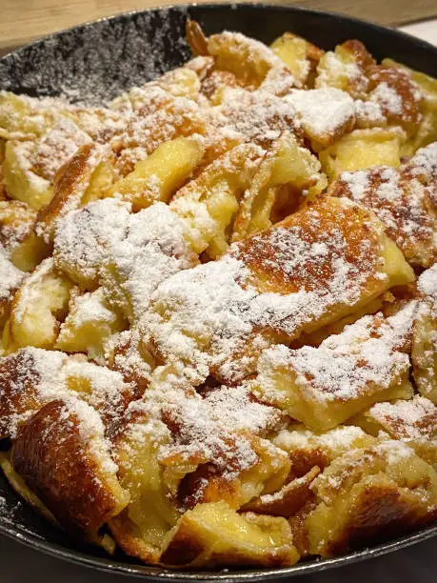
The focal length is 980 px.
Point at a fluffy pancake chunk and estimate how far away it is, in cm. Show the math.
Location: (272, 290)
Opposite edges: (150, 349), (385, 236)
Size in pixels = √((385 - 150)² + (349 - 236)²) = 261 px
True size ≈ 11.5 cm
Distance from the camera = focal length · true size / size in pixels = 980 · 11.5 / 261 = 43.2 cm
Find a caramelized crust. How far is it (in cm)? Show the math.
Location: (69, 467)
Opposite edges: (41, 410), (99, 527)
Size in pixels = √((99 - 41)² + (527 - 410)²) = 131 px
True size ≈ 5.3 cm
Distance from the camera = focal length · true size / size in pixels = 980 · 5.3 / 131 = 39.6 cm
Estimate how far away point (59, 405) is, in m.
0.407
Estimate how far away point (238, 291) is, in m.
0.430
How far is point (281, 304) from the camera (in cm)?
42.4
